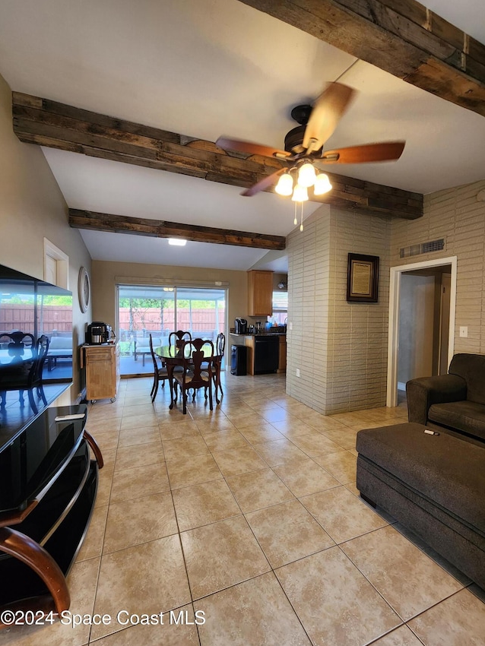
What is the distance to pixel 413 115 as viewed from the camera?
1.95m

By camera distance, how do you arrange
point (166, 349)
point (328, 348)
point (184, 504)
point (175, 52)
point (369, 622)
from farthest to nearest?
point (166, 349), point (328, 348), point (184, 504), point (175, 52), point (369, 622)

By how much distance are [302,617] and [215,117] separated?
9.91ft

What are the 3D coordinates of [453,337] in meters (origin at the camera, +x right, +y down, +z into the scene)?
(2.41, 0.16, 3.06)

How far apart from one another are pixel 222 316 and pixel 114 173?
391 cm

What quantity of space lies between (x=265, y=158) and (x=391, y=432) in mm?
2533

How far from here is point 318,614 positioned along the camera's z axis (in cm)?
118

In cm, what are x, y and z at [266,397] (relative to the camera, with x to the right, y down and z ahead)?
(38, 120, 428)

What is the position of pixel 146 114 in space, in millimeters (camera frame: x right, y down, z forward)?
(-730, -1583, 2041)

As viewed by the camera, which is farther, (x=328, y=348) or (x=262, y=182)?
(x=328, y=348)

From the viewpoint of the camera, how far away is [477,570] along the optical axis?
4.08 ft

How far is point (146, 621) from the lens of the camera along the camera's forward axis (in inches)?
45.5

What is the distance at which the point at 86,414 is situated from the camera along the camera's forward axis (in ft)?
6.84

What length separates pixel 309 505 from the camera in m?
1.84

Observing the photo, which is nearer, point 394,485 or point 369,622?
point 369,622

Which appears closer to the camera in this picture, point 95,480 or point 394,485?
point 394,485

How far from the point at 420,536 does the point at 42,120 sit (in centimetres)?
369

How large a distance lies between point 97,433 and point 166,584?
206 cm

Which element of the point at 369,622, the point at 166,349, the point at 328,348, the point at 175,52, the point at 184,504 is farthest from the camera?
the point at 166,349

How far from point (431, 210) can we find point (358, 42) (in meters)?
2.72

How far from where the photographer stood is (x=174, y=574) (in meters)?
1.36

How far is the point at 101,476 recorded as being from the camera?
7.15ft

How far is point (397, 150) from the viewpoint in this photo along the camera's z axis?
167 cm
